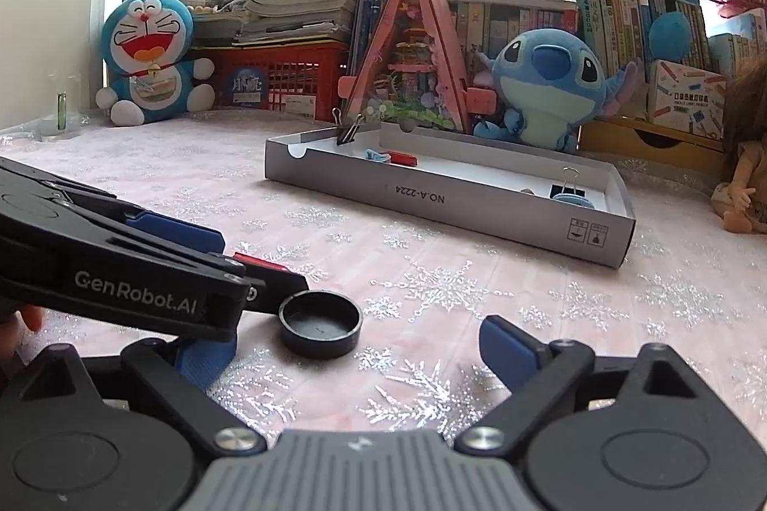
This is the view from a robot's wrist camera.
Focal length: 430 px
[request] In a NumPy image array indexed as img[row, col] with row 0 at the top, is the row index of the binder clip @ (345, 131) larger than that of the black round cap @ (320, 324)? Return JSON.
[reply] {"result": "no"}
[request] Going from the bottom of the image toward the top, which do you get to later: the binder clip or the black round cap @ (320, 324)? Return JSON.
[reply] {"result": "the binder clip"}
